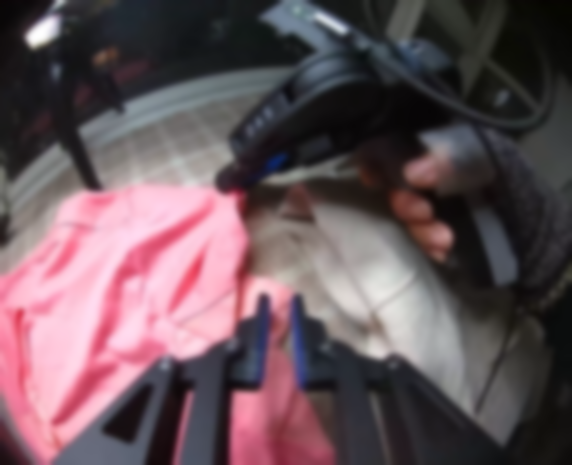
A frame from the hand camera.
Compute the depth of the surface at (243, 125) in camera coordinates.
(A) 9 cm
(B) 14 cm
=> A
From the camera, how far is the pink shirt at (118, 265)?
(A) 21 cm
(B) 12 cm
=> B
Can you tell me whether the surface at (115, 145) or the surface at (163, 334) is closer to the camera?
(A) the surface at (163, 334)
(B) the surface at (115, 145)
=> A
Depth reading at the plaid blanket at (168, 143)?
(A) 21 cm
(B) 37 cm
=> A
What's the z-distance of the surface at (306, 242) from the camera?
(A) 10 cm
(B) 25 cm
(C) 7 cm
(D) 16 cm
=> D
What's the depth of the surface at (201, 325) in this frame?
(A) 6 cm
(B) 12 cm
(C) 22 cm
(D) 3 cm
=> B
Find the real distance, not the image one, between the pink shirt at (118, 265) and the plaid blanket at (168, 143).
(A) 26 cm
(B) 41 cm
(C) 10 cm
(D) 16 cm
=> D
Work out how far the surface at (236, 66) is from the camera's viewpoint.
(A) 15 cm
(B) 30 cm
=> B
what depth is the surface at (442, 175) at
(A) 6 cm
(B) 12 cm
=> A
